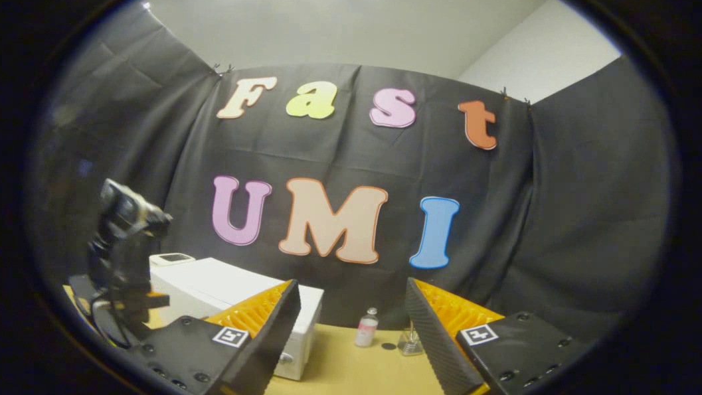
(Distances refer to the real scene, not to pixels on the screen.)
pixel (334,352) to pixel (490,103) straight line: 1.313 meters
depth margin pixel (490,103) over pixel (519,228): 0.110 meters
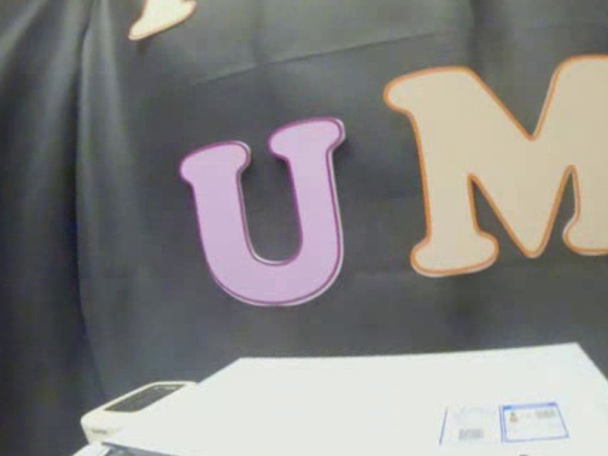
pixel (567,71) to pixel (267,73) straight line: 0.438 meters
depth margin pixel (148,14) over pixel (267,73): 0.112 meters
